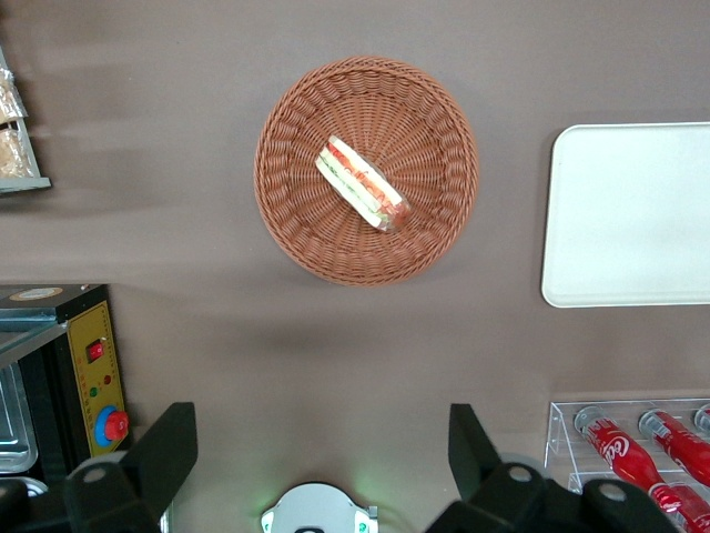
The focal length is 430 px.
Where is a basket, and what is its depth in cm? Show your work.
Pixel: (291, 221)
Endpoints: (285, 252), (446, 91)
Size in the image = √((446 - 285)² + (252 - 91)²) = 228 px
True size ≈ 29.3 cm
Distance = focal length · true size / size in the image = 430 · 29.3 / 228 = 55.3 cm
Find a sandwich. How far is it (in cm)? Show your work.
Pixel: (362, 183)
Endpoints: (346, 200), (376, 170)
Size in the image = √((376 - 346)² + (200 - 170)²) = 42 px
True size ≈ 5.2 cm
Distance = focal length · true size / size in the image = 430 · 5.2 / 42 = 53.2 cm
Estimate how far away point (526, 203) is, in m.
0.626
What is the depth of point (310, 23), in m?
0.567
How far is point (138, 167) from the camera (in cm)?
61.3
